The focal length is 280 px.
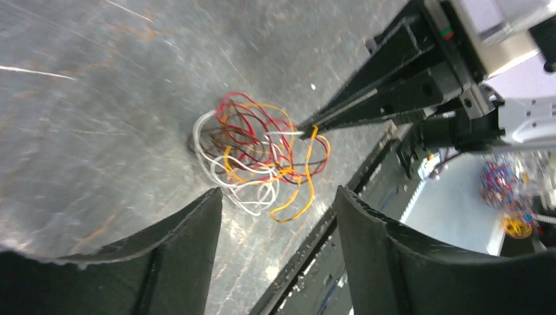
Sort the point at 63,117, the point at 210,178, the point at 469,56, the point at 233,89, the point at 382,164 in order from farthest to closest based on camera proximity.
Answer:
the point at 382,164
the point at 233,89
the point at 210,178
the point at 63,117
the point at 469,56

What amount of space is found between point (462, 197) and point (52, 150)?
795 mm

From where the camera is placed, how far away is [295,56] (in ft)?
1.245

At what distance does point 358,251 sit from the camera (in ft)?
0.362

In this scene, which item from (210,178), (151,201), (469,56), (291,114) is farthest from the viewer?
(291,114)

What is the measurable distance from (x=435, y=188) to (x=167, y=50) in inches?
22.99

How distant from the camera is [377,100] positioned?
0.627 feet

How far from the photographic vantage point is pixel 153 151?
0.265 m

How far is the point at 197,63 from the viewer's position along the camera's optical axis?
0.966ft

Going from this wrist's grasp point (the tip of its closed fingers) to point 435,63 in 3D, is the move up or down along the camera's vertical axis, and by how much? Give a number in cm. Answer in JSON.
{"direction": "up", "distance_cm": 7.3}

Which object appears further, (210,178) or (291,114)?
(291,114)

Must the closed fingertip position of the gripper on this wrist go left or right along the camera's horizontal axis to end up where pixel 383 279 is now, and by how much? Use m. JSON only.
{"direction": "right", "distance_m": 0.032}

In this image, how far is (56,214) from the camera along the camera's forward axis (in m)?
0.219

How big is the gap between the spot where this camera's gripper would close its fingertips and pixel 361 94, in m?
0.099

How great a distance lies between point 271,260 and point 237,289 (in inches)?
2.05

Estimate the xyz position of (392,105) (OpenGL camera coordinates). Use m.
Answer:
(0.073, 0.034, -0.186)

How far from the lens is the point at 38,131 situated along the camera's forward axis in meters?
0.214

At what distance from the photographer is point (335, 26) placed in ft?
1.423

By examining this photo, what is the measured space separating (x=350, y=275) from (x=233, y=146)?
22.0cm

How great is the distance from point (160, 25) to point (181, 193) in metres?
0.165

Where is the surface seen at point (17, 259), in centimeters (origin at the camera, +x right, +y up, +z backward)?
(-3.8, -1.5, -4.0)

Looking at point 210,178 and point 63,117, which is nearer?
point 63,117

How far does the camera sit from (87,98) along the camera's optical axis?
0.769 ft

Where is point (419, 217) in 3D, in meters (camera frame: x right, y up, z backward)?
(0.274, -0.120, -0.562)

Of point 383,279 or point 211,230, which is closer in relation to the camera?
point 383,279

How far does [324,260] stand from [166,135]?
0.270 m

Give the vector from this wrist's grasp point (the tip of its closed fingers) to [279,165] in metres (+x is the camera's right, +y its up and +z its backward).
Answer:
(-0.001, 0.010, -0.196)
